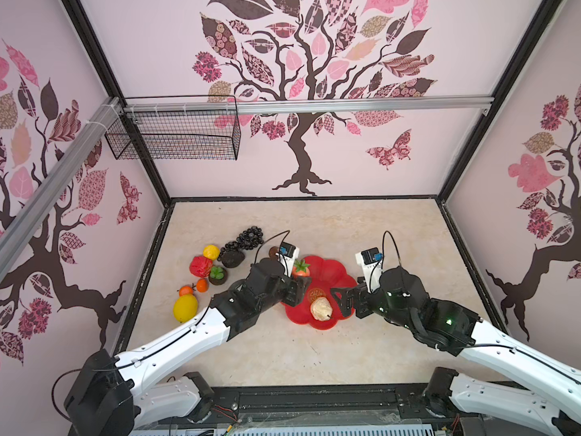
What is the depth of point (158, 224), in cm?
121.1
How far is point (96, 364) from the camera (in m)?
0.42
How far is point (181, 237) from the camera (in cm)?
111.6
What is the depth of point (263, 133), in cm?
105.4
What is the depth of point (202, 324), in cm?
51.7
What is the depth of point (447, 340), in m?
0.49
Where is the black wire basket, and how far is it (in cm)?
(137, 136), 100.2 cm
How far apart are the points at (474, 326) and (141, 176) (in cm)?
112.9
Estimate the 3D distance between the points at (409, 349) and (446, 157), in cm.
76.1
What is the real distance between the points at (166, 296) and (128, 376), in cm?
56.8
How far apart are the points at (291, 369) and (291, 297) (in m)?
0.26
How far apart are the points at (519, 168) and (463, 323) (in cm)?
62.3
